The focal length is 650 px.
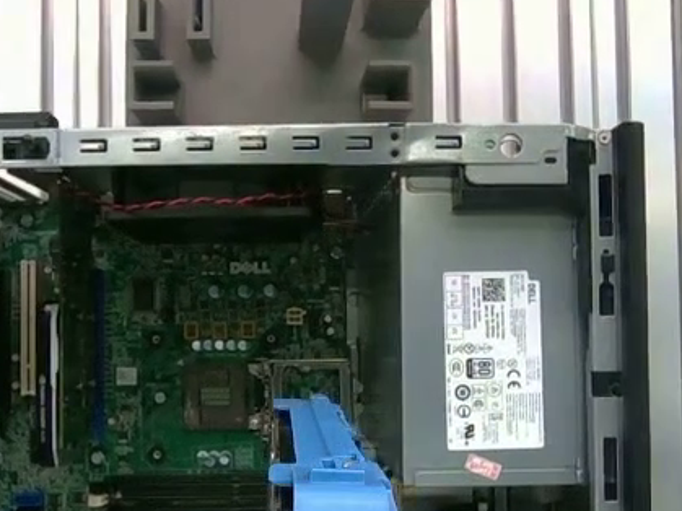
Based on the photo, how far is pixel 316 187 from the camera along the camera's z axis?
0.975ft

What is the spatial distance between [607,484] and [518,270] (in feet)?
0.320

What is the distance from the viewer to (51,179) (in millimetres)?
334

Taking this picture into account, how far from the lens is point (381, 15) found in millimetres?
436

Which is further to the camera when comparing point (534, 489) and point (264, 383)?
point (264, 383)

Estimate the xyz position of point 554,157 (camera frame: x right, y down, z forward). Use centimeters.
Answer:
(8.9, -4.1, 28.4)

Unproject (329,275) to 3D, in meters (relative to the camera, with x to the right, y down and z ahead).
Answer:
(-0.008, 0.014, 0.423)

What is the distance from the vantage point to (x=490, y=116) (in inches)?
18.30

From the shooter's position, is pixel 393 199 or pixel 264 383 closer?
pixel 393 199

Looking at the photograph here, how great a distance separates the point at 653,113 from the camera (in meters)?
0.477

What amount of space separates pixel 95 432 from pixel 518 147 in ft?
0.975

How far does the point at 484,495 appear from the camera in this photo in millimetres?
428

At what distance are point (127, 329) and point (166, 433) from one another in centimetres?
7.2

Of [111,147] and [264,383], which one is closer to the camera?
[111,147]

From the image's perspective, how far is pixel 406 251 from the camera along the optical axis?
0.287 m

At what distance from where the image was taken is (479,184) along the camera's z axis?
11.13 inches

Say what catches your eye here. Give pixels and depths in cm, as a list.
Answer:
- grey power supply [490, 352]: 28.6 cm

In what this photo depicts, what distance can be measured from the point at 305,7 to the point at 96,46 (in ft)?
0.510
